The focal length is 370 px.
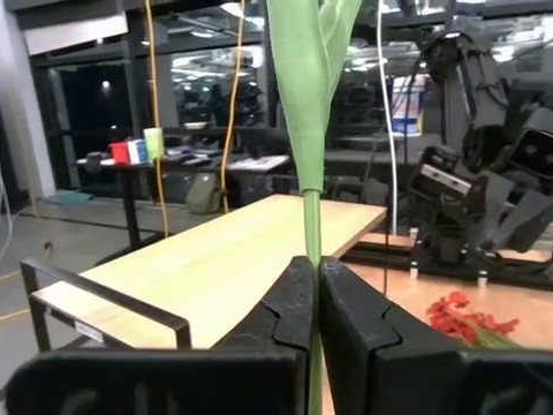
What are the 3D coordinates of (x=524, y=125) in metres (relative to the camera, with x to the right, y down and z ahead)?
(0.232, -0.077, 0.346)

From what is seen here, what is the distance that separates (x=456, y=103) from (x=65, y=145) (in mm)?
4871

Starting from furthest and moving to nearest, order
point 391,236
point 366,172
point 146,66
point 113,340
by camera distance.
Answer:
point 146,66 → point 366,172 → point 391,236 → point 113,340

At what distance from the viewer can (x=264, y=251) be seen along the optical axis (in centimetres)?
40.9

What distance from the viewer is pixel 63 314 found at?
0.306 meters

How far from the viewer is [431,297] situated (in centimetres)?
58.0

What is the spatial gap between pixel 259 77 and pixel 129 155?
1676 mm

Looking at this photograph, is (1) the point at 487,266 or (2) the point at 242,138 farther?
(2) the point at 242,138

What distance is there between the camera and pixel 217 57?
145.29 inches

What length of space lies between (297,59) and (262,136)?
7.731 ft

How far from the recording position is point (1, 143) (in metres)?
3.989

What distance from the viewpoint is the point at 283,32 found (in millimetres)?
104

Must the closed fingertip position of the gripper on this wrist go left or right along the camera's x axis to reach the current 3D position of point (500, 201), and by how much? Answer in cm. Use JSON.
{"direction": "right", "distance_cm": 19.3}

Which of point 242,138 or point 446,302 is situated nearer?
point 446,302

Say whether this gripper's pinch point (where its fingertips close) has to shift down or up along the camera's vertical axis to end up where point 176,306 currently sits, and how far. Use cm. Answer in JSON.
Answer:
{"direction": "down", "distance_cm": 6.2}

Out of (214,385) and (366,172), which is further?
(366,172)

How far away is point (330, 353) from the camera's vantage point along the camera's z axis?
3.40 inches

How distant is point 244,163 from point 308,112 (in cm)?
209.6

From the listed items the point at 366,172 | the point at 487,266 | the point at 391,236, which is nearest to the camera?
the point at 487,266

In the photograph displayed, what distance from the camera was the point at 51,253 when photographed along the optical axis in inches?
122.57

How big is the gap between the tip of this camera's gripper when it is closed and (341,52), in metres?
0.069

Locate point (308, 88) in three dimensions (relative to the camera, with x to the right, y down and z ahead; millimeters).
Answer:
(9, -33, 105)

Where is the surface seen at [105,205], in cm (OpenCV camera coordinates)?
(-200.8, -1.9, 435.1)

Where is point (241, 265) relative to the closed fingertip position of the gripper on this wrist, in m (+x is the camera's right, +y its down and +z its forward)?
(-0.045, 0.039, 0.269)

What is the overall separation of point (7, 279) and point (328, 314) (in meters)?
3.333

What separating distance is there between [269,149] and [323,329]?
2.349 m

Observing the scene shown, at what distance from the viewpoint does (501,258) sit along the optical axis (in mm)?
649
